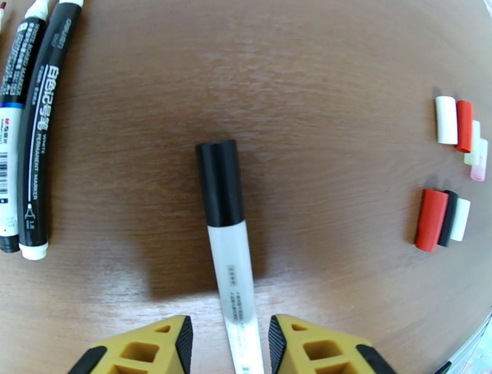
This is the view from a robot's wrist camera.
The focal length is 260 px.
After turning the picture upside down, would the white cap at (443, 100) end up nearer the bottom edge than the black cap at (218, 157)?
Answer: yes
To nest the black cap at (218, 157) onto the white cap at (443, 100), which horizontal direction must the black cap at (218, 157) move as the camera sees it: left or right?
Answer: right
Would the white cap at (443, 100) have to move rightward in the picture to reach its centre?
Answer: no
